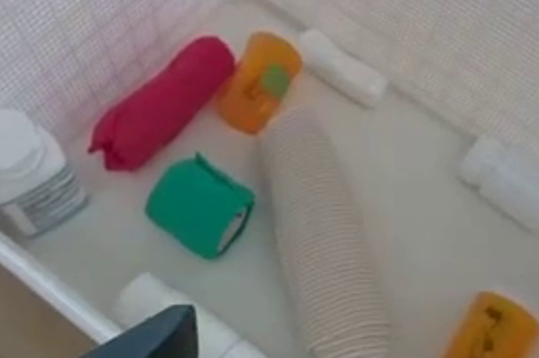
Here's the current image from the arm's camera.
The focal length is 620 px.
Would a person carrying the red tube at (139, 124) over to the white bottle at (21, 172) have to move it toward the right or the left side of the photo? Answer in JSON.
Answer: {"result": "left"}
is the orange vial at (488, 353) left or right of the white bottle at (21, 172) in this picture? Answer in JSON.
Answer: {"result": "right"}
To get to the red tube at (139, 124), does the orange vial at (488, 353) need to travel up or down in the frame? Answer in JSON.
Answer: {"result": "up"}
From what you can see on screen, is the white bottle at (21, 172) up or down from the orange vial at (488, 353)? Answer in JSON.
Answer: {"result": "up"}
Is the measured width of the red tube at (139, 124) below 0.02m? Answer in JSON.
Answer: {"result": false}
